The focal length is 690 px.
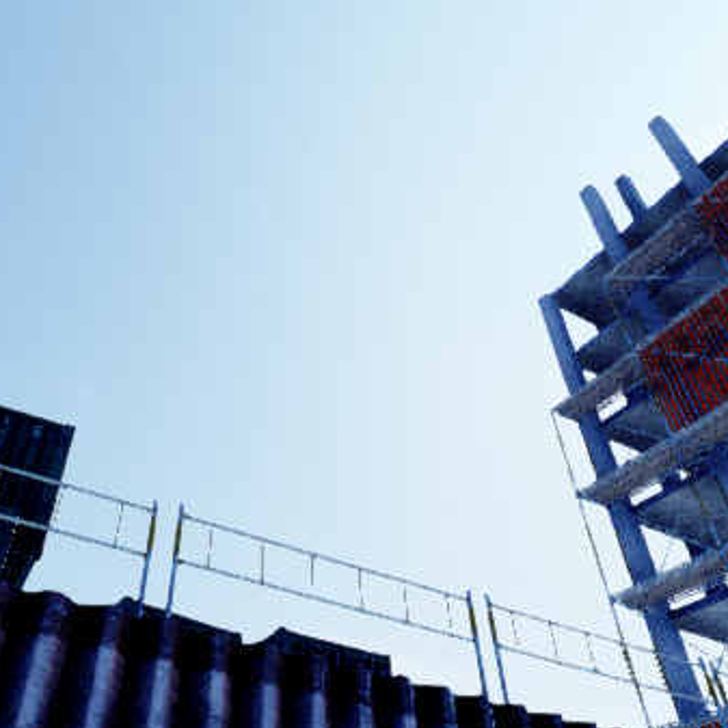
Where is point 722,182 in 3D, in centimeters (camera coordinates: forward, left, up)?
(2713, -1227, 635)

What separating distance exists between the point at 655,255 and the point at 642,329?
376 centimetres

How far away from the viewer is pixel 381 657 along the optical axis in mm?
13425

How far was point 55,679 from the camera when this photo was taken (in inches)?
198

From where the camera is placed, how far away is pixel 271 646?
20.4 ft

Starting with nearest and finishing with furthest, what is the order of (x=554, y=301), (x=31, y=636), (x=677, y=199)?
(x=31, y=636), (x=677, y=199), (x=554, y=301)

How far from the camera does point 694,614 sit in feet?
80.3

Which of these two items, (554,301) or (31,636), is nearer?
(31,636)

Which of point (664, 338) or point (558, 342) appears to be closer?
point (664, 338)

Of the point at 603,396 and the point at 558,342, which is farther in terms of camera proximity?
the point at 558,342

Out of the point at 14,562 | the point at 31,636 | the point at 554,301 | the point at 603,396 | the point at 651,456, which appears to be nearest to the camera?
the point at 31,636

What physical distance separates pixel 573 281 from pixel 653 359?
9.38 metres

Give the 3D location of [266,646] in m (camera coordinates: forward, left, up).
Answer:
(6.19, 0.93, -2.59)

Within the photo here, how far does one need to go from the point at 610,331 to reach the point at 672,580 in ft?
38.8

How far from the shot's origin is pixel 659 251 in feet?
96.0

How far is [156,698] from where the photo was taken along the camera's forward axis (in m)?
5.32

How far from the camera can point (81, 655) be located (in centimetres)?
525

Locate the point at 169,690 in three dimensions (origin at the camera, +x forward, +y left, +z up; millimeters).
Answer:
(5466, 1634, -2708)

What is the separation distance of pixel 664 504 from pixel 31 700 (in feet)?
85.0

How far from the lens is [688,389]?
24.8m

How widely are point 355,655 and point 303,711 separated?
24.4 feet

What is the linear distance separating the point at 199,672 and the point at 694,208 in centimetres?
2698

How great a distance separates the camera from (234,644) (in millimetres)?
6158
